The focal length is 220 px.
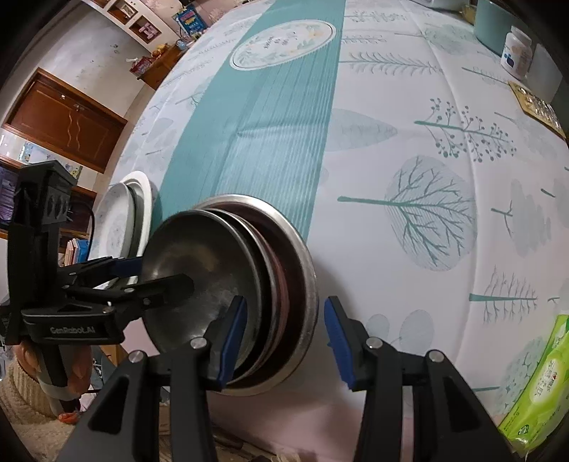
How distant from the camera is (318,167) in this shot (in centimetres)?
18.7

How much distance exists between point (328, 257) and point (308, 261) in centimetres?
5.0

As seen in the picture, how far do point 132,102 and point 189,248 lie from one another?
375.2cm

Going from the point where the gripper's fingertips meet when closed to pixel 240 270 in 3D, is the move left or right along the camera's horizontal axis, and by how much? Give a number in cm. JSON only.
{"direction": "left", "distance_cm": 2.9}

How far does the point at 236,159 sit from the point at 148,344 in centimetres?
26.1

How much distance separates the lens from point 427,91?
0.518 feet

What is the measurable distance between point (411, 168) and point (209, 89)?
33.4 centimetres

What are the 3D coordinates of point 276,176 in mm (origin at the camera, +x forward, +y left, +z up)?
(201, 10, 65)

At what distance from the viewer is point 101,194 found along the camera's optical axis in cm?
199.3

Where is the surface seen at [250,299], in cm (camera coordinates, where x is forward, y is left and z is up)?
(12.7, 2.1, -3.3)

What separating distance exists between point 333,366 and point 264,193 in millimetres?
164

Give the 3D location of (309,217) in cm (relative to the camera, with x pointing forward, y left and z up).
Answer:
(18.1, -2.0, 2.3)

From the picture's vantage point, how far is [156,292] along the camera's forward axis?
119 millimetres

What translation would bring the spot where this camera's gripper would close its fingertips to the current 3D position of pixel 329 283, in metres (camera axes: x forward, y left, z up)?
(0.037, -0.032, 0.006)

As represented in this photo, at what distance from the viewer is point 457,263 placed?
13.1cm

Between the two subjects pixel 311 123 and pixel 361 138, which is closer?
pixel 361 138

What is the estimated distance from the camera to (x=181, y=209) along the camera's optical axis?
0.24 meters

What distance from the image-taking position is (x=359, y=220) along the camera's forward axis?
166 millimetres

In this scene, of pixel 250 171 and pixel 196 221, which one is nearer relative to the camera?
pixel 196 221

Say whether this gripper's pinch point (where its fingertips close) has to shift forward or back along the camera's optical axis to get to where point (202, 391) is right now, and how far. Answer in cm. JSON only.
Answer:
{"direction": "back", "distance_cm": 7.4}

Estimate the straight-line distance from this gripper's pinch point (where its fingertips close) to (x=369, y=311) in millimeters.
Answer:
67

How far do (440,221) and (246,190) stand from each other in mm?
179

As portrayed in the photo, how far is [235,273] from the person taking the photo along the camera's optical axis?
134 mm

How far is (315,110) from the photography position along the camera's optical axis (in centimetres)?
20.0

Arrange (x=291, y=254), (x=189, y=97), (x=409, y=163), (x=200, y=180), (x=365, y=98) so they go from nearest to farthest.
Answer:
(x=291, y=254) < (x=409, y=163) < (x=365, y=98) < (x=200, y=180) < (x=189, y=97)

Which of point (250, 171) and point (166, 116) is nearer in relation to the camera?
point (250, 171)

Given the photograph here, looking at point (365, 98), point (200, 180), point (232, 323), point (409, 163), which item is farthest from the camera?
point (200, 180)
